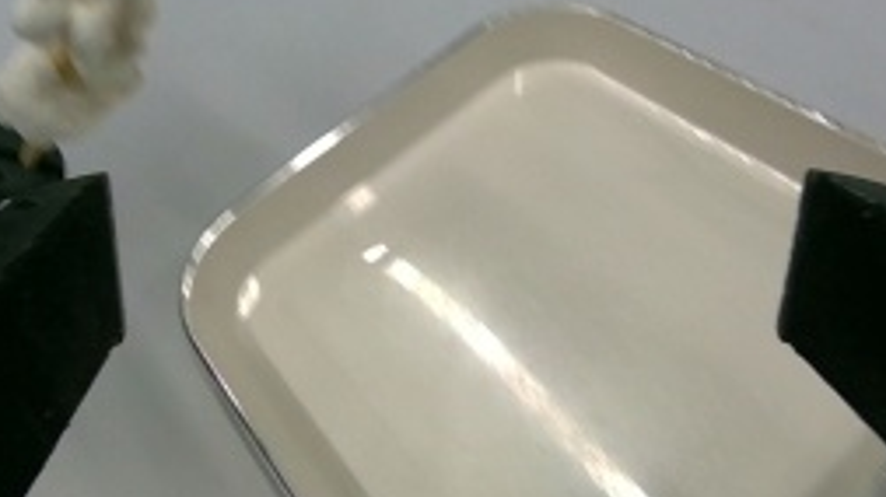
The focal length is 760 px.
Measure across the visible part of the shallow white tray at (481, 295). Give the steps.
Physical size: about 15.6 cm
Edges: (265, 188), (878, 489)
Size in the image = sqrt((878 - 265)^2 + (489 - 188)^2) = 683 px
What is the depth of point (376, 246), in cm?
21.4
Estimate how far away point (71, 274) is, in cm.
8.6
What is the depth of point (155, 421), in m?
0.199
